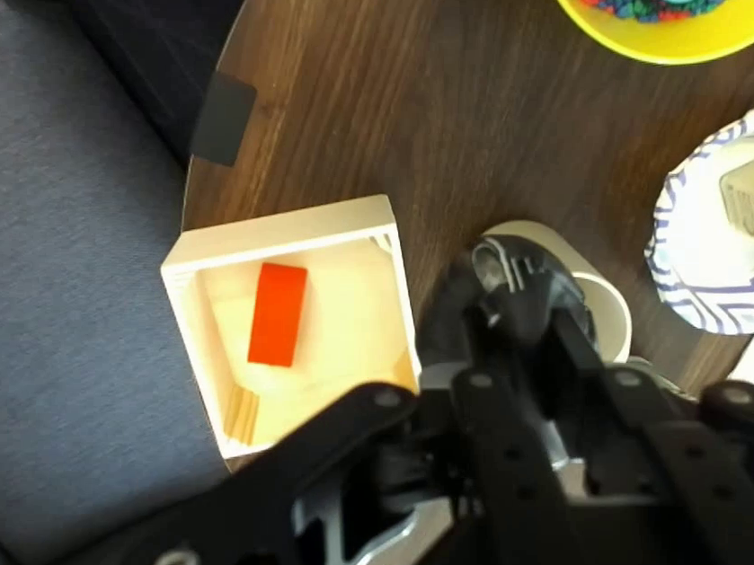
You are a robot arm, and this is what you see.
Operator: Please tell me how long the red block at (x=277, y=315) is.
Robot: around 2.5 in
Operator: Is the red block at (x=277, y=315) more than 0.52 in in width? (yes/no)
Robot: yes
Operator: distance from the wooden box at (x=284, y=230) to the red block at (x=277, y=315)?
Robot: around 2.4 in
